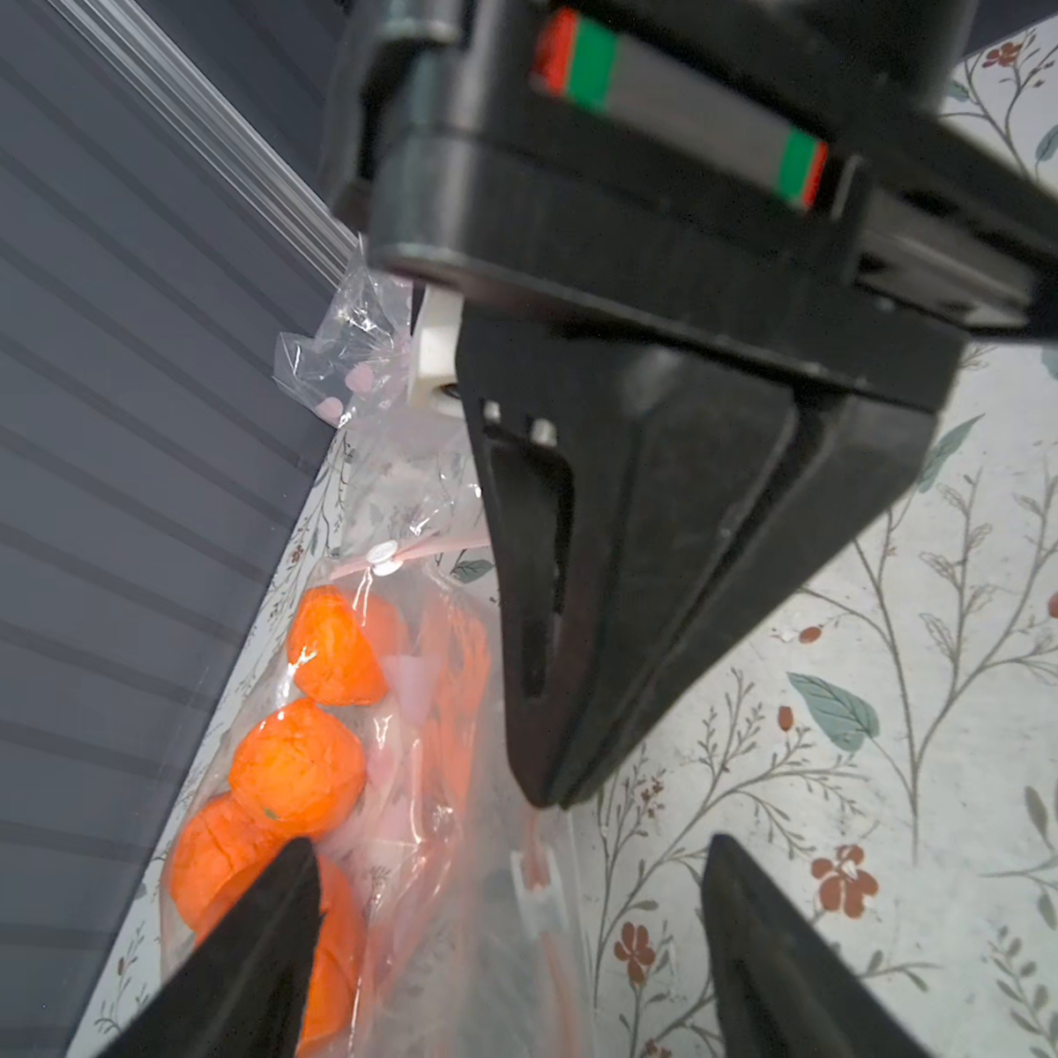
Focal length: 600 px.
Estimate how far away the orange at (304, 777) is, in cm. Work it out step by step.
True span ≈ 6.3 cm
Edge pixels: (255, 728), (345, 818)
Span in the image = sqrt((345 - 255)^2 + (818 - 728)^2) = 127 px
Distance = focal length * true span / span in the image = 600 * 6.3 / 127 = 29.8 cm
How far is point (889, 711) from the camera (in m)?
0.197
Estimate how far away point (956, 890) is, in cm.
16.7
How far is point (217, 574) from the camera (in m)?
0.526
